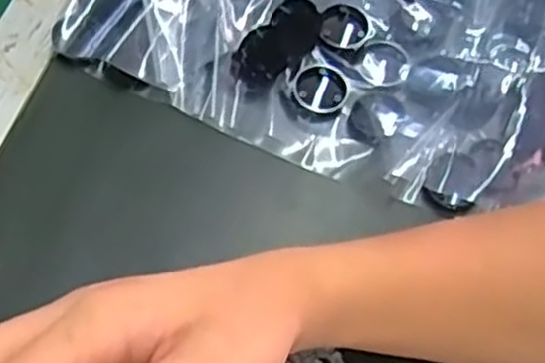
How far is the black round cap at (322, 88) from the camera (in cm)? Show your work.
Opposite edges: (290, 91), (348, 91)
Physical size ≈ 3.3 cm
Apparent size = 348 - 290 = 58 px
Focal length ≈ 770 px
Distance = focal length · physical size / apparent size = 770 · 3.3 / 58 = 43.8 cm
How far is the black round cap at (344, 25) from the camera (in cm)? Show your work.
Opposite edges: (319, 29), (370, 29)
Physical size ≈ 3.0 cm
Apparent size = 370 - 319 = 51 px
Distance = focal length · physical size / apparent size = 770 · 3.0 / 51 = 45.3 cm
